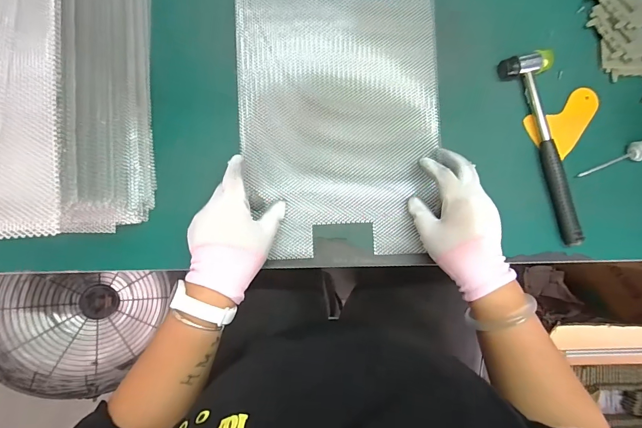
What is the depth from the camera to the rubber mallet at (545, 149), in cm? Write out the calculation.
Edges: (509, 57), (581, 243)
Real size across the line of sight ≈ 24.9 cm
Apparent size = sqrt((581 - 509)^2 + (243 - 57)^2) = 199 px
Focal length ≈ 370 px
Depth = focal length * real size / apparent size = 370 * 24.9 / 199 = 46.3 cm
